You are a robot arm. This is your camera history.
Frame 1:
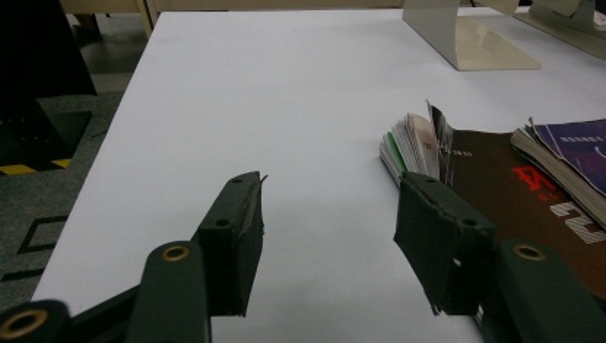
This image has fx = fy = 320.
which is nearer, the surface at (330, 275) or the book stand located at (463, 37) surface at (330, 275)
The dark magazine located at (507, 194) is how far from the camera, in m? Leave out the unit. 0.158
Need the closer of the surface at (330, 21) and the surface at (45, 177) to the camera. surface at (330, 21)
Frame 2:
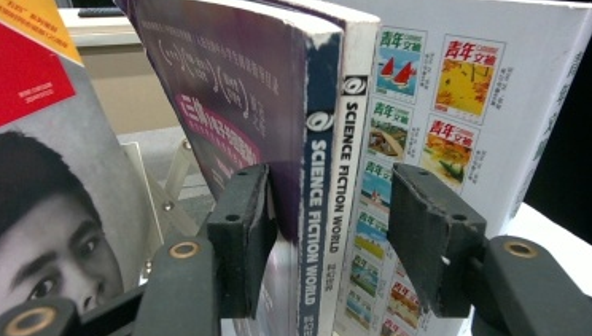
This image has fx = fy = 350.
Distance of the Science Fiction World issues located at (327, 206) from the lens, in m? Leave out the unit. 0.085
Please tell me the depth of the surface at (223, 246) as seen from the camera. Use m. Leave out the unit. 0.073
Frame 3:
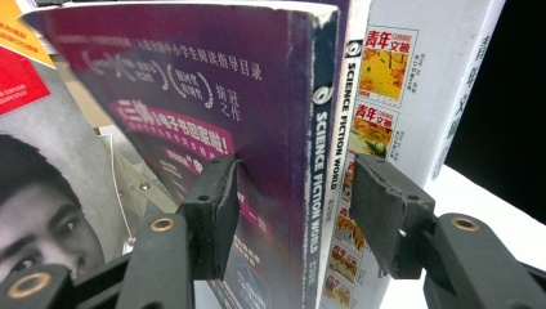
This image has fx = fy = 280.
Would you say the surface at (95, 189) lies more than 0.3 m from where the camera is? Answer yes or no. No.
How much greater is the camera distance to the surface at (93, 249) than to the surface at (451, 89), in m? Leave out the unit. 0.092
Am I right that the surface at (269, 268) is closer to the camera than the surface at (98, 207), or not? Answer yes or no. Yes.
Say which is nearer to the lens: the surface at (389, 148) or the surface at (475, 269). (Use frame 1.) surface at (475, 269)
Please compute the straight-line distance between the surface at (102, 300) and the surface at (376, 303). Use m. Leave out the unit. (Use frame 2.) 0.175
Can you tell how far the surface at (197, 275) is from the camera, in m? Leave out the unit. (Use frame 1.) 0.060
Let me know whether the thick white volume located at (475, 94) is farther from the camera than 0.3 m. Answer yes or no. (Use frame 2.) No.
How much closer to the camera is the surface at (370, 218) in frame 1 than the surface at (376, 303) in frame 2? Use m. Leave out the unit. 0.088
